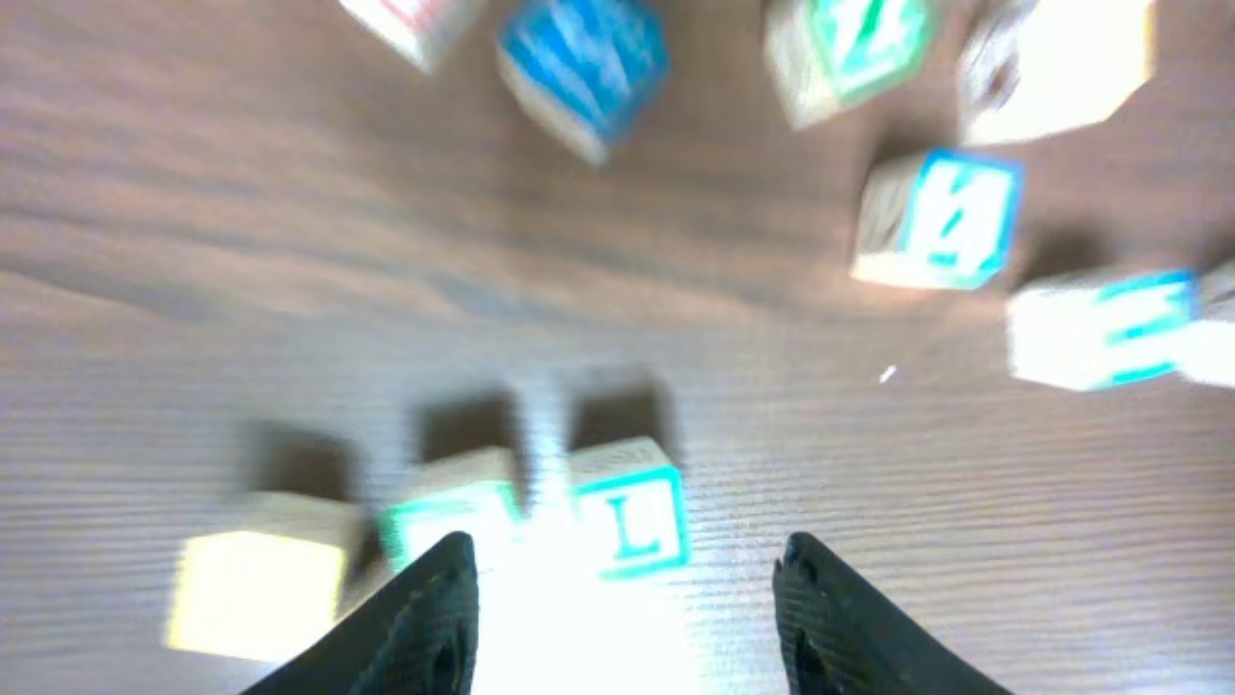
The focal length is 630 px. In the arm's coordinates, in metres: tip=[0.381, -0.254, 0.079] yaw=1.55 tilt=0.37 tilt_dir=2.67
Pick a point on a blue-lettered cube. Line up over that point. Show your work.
Blue-lettered cube: pixel (628, 495)
Where the gripper would land: (568, 433)
Error right in the picture ≈ 0.011 m
Error up in the picture ≈ -0.009 m
Picture right, in the arm's axes = (cos(yaw), sin(yaw)) = (cos(1.55), sin(1.55)) = (0.021, 1.000)
Picture up, in the arm's axes = (-sin(yaw), cos(yaw)) = (-1.000, 0.021)
Move = error right × picture right + error up × picture up = 0.011 × (0.021, 1.000) + (-0.009) × (-1.000, 0.021) = (0.009, 0.011) m
Target = tip + move = (0.381, -0.254) + (0.009, 0.011) = (0.390, -0.243) m
Length of the move = √(0.009² + 0.011²) = 0.014 m
Lined up before moving (within 0.02 m)? 0.014 < 0.02, so yes
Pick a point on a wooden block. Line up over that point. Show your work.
Wooden block: pixel (1056, 58)
Where the gripper would land: (568, 433)
Error right in the picture ≈ 0.123 m
Error up in the picture ≈ 0.101 m
Picture right, in the arm's axes = (cos(yaw), sin(yaw)) = (cos(1.55), sin(1.55)) = (0.021, 1.000)
Picture up, in the arm's axes = (-sin(yaw), cos(yaw)) = (-1.000, 0.021)
Move = error right × picture right + error up × picture up = 0.123 × (0.021, 1.000) + 0.101 × (-1.000, 0.021) = (-0.098, 0.125) m
Target = tip + move = (0.381, -0.254) + (-0.098, 0.125) = (0.283, -0.129) m
Length of the move = √((-0.098)² + 0.125²) = 0.159 m
Lined up before moving (within 0.02 m)? 0.159 ≥ 0.02, so no
